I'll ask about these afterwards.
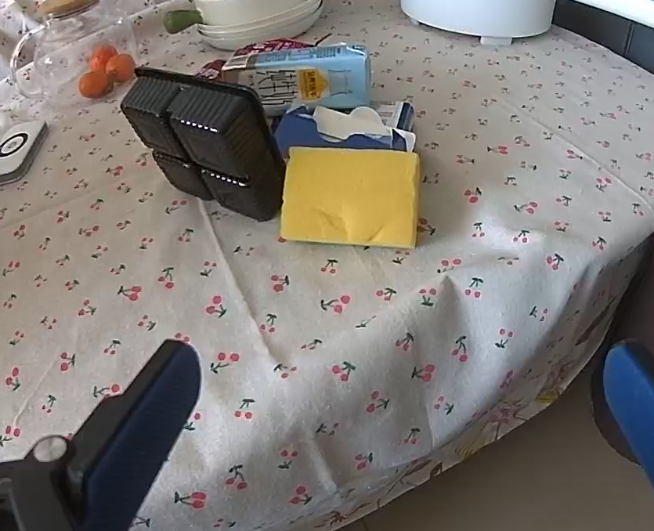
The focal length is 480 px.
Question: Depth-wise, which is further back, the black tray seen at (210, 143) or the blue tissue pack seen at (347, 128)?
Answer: The blue tissue pack.

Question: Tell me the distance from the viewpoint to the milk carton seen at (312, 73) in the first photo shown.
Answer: 361 mm.

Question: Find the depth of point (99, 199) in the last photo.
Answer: 385 mm.

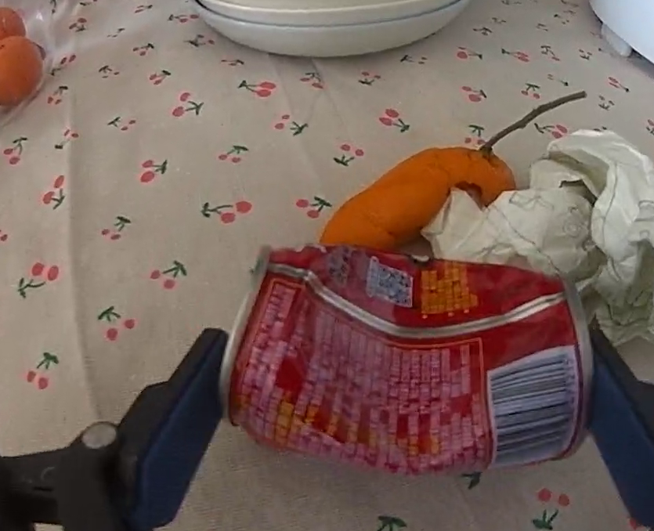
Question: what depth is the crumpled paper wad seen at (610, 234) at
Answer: 113 mm.

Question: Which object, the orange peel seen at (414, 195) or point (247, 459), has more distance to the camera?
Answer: The orange peel seen at (414, 195).

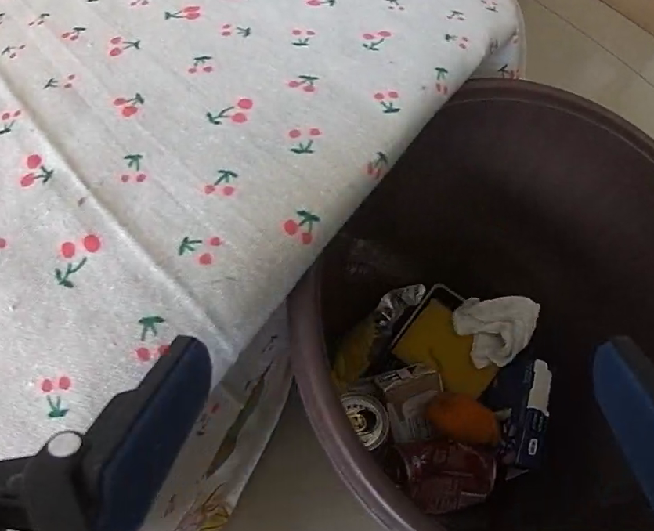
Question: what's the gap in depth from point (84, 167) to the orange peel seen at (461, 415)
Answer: 210 mm.

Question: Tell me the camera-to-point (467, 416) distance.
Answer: 361 mm.

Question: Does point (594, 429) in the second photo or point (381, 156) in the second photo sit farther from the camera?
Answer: Point (381, 156) in the second photo.

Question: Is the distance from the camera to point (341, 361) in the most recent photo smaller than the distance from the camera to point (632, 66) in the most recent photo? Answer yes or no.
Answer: Yes.

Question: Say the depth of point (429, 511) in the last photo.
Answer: 334 mm.

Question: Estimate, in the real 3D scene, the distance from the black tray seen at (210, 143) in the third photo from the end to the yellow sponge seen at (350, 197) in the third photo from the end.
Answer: 95 mm.

